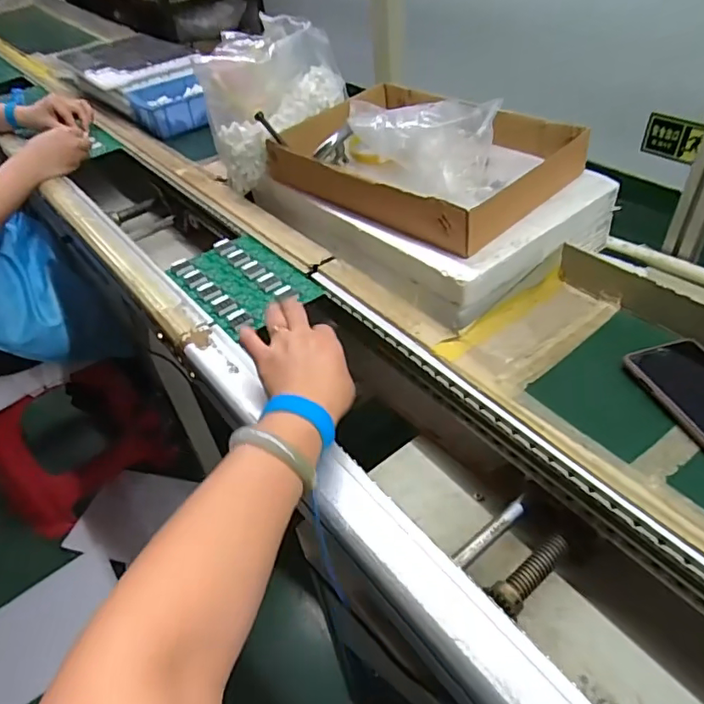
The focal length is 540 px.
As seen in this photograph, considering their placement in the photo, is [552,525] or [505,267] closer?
[552,525]

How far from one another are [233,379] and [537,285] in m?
0.350

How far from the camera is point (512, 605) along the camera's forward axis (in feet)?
1.411

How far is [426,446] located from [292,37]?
583 mm

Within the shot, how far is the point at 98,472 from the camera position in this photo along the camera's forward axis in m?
1.398

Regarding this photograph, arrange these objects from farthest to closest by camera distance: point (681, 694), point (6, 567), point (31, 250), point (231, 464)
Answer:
point (6, 567)
point (31, 250)
point (681, 694)
point (231, 464)

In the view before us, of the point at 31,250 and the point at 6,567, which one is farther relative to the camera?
the point at 6,567

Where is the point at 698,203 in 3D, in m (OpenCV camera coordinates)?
(0.482, -0.206, 0.749)

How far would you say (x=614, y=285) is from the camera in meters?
0.573

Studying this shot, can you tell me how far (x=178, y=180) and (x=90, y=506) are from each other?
0.922 meters

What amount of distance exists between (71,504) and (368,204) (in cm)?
116.8

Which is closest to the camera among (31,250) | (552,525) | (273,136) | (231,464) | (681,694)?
(231,464)

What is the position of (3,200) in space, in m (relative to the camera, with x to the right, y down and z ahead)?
(-0.571, -0.248, 0.883)

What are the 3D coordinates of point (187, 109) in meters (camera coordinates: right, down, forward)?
(-0.309, -0.454, 1.010)

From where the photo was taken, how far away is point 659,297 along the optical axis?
538 millimetres

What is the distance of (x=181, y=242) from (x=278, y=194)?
10.37 inches

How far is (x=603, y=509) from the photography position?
42.4 centimetres

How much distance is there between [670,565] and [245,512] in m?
0.311

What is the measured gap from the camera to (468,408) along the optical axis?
0.510 meters

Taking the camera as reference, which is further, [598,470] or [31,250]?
[31,250]

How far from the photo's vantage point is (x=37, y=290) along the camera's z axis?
100.1cm

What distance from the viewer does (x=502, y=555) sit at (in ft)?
1.636

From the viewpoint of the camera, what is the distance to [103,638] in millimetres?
249
